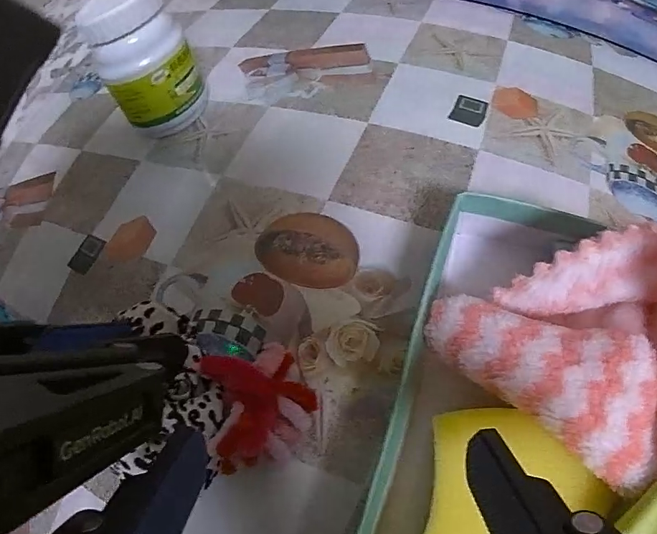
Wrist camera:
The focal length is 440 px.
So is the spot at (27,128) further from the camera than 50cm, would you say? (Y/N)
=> N.
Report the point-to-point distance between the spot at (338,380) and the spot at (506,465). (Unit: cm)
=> Approx. 10.5cm.
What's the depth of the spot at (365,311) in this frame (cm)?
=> Approx. 19.7cm.
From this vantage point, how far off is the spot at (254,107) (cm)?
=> Approx. 27.3cm.
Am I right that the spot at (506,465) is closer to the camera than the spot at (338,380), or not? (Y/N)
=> Y.
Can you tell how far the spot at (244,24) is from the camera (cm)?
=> Approx. 33.0cm.
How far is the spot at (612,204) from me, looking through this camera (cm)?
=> Approx. 20.5cm.
